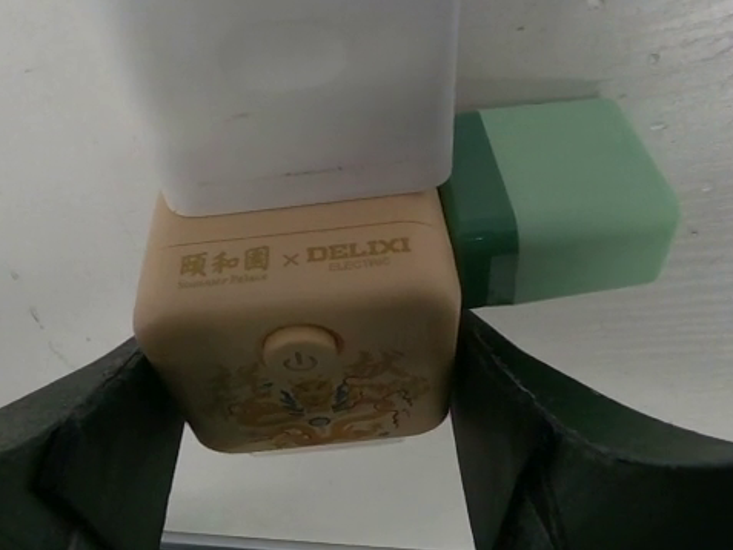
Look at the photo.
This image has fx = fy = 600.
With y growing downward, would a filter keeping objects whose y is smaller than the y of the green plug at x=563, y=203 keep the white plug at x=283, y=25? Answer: yes
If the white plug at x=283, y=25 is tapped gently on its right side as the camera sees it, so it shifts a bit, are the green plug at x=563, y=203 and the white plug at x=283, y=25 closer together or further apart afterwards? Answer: further apart
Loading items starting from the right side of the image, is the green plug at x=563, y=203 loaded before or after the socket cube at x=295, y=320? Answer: before
